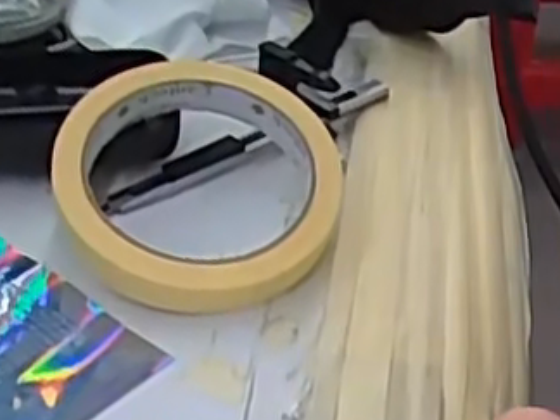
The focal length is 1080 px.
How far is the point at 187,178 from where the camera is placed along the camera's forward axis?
16.25 inches

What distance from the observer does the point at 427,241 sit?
379 millimetres

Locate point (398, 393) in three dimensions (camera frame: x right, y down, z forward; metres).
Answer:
(0.036, 0.055, 0.326)

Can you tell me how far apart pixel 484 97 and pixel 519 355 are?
149mm

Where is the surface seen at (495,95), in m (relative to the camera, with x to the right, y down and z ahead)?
(0.094, -0.050, 0.468)

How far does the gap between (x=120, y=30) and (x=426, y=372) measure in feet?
0.702

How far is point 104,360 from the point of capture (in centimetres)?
33.8

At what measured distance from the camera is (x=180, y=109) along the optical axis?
0.410 m

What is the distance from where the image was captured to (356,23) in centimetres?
51.5

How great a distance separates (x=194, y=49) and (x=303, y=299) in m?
0.158

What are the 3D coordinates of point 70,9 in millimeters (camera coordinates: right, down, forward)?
(-94, -90, 489)

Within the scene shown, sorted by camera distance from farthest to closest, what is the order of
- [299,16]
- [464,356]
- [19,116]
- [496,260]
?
[299,16] → [19,116] → [496,260] → [464,356]

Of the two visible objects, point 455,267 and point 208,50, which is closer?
point 455,267

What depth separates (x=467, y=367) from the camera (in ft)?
1.097

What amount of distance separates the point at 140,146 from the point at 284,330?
0.106 metres

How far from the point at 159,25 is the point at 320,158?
0.122m

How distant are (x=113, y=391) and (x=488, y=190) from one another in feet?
0.547

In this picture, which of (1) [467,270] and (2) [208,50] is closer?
(1) [467,270]

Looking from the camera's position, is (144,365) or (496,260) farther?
(496,260)

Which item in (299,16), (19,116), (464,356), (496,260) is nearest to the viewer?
(464,356)

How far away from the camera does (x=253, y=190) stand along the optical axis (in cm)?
41.1

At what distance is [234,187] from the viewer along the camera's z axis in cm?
41.2

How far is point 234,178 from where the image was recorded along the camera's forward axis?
413 mm
